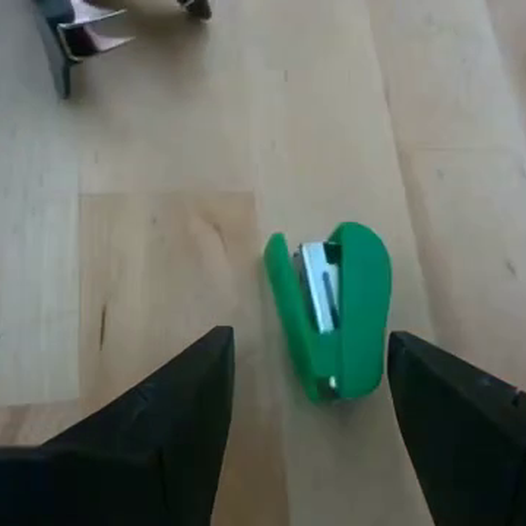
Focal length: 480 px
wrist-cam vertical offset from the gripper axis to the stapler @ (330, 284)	Up by 1.5 cm
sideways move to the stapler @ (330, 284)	Right by 0.4 cm
